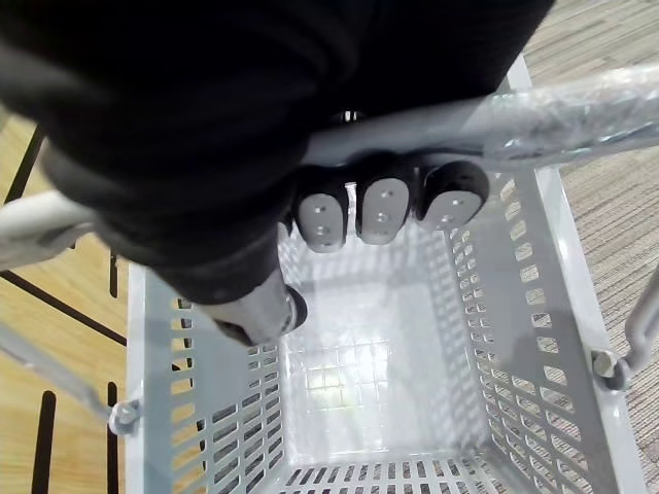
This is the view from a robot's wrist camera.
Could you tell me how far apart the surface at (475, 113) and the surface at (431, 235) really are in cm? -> 29.0cm
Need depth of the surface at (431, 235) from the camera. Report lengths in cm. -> 35.0cm
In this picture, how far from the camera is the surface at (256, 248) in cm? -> 7.0cm
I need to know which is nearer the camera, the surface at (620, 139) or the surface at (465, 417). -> the surface at (620, 139)
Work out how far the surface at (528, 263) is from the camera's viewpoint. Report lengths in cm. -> 17.3cm
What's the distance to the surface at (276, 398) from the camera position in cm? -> 32.4cm
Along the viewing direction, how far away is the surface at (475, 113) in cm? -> 7.3cm
